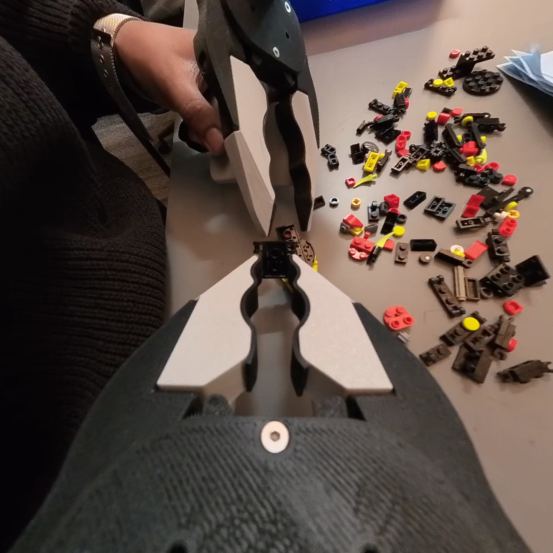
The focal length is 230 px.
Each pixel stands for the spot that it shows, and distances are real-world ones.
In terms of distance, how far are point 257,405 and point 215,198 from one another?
186mm

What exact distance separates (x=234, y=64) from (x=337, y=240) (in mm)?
131

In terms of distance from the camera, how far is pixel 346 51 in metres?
0.28

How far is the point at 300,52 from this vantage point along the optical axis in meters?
0.17

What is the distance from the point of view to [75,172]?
0.16 meters

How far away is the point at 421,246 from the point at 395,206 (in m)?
0.04

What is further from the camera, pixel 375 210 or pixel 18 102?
pixel 375 210

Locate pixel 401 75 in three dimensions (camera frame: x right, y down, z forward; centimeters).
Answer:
(13.5, -21.8, 25.1)

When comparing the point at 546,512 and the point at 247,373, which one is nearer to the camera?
the point at 247,373

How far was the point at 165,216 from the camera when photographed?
23.8 cm

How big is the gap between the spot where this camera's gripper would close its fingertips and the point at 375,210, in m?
0.10

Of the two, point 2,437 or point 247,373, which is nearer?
point 247,373

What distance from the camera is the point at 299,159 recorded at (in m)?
0.17

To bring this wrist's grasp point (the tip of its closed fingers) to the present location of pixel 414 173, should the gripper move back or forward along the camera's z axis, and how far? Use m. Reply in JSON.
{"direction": "forward", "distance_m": 0.048}

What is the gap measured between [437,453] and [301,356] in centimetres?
3.7

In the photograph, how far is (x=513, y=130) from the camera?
20.0 cm

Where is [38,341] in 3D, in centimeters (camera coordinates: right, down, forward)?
(-13.1, 3.6, 12.8)

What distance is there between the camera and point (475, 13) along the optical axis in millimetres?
269

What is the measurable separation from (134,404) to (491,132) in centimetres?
31.0

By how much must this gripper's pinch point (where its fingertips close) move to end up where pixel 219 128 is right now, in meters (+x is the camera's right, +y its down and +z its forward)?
(-0.039, -0.087, 0.007)

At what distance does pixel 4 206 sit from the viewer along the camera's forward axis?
0.403 feet

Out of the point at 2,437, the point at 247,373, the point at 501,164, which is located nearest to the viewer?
the point at 247,373

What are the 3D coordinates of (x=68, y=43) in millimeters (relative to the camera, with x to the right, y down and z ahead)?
(-155, -173, 172)

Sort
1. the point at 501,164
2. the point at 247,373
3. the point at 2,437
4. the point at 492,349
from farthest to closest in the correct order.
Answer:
the point at 501,164 > the point at 492,349 > the point at 2,437 > the point at 247,373

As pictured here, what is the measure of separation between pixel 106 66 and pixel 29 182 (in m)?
0.11

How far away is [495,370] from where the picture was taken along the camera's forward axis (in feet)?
0.45

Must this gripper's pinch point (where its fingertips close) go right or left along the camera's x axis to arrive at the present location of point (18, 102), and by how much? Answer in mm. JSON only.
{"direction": "left", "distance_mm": 140}
